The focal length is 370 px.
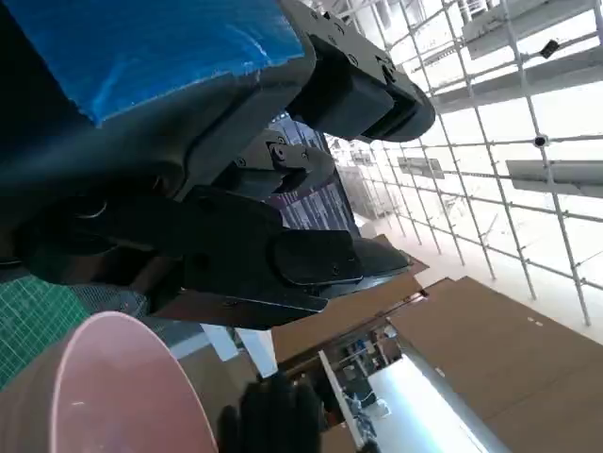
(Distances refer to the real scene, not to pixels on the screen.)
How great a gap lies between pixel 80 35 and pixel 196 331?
1273mm

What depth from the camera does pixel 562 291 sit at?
2982 millimetres

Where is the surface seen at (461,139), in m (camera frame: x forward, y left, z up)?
(3.483, -1.525, 0.850)

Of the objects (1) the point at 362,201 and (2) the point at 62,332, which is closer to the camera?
(2) the point at 62,332

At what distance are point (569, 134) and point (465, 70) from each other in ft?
3.317

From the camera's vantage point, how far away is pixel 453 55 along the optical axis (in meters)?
3.130

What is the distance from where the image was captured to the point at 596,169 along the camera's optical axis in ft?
7.620

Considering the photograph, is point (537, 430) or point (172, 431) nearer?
point (172, 431)

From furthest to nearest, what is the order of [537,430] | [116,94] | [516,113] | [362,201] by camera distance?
[362,201]
[516,113]
[537,430]
[116,94]

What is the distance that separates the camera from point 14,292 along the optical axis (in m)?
0.314

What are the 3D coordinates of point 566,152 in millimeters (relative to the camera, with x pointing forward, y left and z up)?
(2480, -1807, 519)

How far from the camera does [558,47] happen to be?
7.257 feet

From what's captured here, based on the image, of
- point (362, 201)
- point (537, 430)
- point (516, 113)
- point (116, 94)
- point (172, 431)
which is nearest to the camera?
point (116, 94)

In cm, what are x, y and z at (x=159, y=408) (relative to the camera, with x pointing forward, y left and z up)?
(31.6, 12.1, -15.4)

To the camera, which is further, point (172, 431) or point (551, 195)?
point (551, 195)

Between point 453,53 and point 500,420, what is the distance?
2.783 metres

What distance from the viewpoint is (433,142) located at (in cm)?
394.1

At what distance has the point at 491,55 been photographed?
274.4cm

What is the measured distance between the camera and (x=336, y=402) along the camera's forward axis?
282.9 cm

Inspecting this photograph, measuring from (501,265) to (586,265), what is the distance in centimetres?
92.5

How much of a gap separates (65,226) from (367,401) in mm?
3139

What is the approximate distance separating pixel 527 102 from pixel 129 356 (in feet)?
9.972

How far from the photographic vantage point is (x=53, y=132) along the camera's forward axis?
51mm
